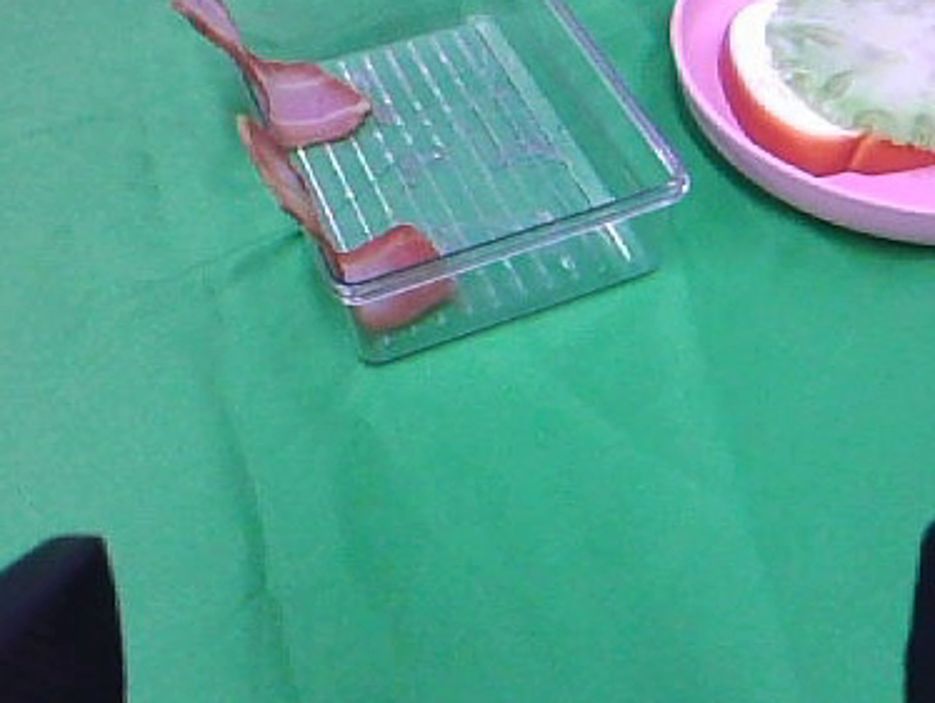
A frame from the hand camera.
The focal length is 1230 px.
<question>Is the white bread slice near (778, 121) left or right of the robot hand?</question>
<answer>right</answer>
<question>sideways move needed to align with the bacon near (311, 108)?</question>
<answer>left: 80mm</answer>
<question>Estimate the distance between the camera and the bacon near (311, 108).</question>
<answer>approx. 530mm</answer>
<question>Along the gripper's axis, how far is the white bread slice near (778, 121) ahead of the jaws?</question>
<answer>approx. 383mm</answer>
